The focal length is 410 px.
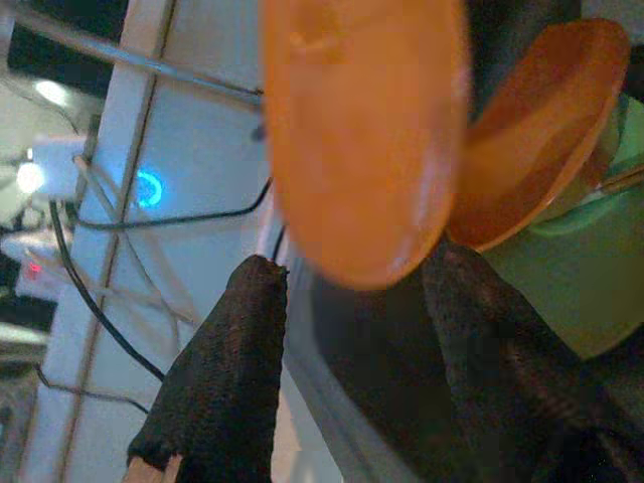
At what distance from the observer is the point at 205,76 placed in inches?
16.68

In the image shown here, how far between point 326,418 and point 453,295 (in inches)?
8.97

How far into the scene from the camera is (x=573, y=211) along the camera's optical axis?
305mm

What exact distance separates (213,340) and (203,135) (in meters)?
0.430

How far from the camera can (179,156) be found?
1.489 ft

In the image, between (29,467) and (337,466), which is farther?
(29,467)

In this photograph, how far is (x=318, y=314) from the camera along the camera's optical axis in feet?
1.258

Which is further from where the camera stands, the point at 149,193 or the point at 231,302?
the point at 149,193

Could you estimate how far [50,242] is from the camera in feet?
1.426

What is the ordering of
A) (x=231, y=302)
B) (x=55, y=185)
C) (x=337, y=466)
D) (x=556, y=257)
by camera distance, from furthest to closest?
(x=55, y=185) → (x=556, y=257) → (x=337, y=466) → (x=231, y=302)

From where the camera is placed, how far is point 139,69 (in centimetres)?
42.2

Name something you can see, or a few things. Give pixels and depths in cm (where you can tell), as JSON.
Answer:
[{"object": "carried plate", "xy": [362, 132]}, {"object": "leaning dish", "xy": [543, 121], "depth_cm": 29.8}]

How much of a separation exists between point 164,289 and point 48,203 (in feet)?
0.537

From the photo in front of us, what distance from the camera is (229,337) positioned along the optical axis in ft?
0.226

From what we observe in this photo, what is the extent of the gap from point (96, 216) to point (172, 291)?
4.47 inches

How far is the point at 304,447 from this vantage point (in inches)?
12.16

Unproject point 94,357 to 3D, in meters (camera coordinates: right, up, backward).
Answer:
(-0.252, -0.123, -0.441)

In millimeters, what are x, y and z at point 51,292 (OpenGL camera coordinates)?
(-317, -54, -466)
